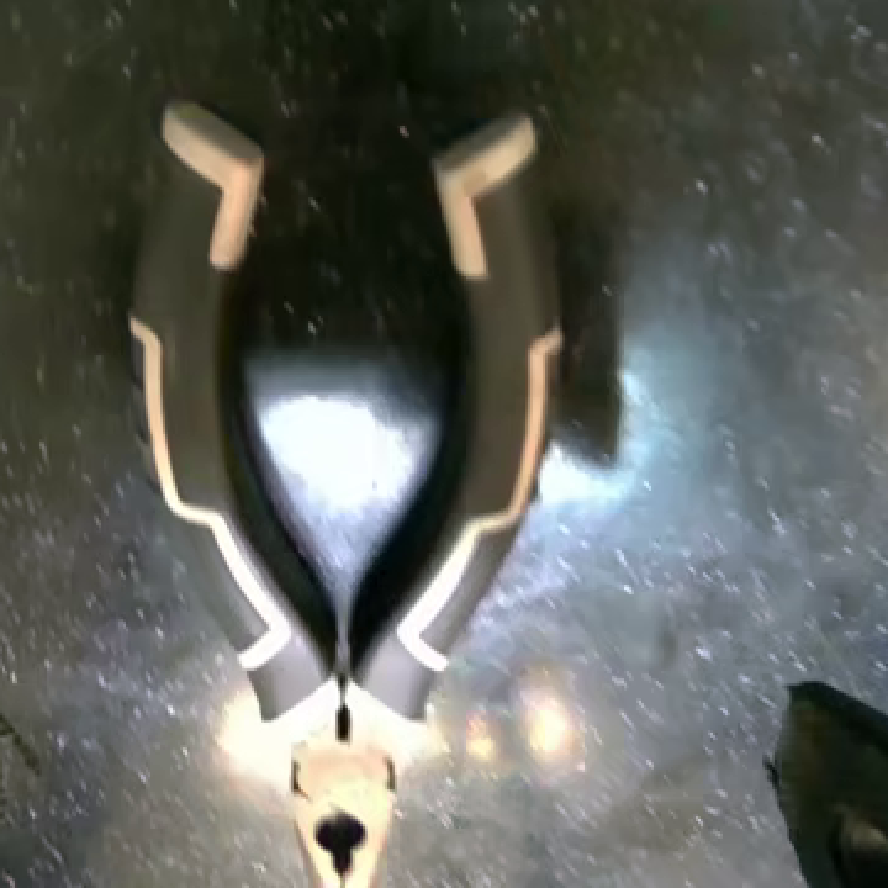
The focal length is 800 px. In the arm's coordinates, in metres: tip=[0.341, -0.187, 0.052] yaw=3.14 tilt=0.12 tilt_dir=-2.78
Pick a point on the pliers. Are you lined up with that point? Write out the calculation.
Pliers: pixel (341, 677)
Where the gripper would land: (361, 582)
Error right in the picture ≈ -0.004 m
Error up in the picture ≈ -0.019 m
Picture right, in the arm's axes = (cos(yaw), sin(yaw)) = (cos(3.14), sin(3.14)) = (-1.000, 0.002)
Picture up, in the arm's axes = (-sin(yaw), cos(yaw)) = (-0.002, -1.000)
Move = error right × picture right + error up × picture up = -0.004 × (-1.000, 0.002) + (-0.019) × (-0.002, -1.000) = (0.004, 0.019) m
New position = tip + move = (0.341, -0.187) + (0.004, 0.019) = (0.345, -0.168) m
Length of the move = √(0.004² + 0.019²) = 0.019 m
Lined up (within 0.02 m)? 0.019 < 0.02, so yes
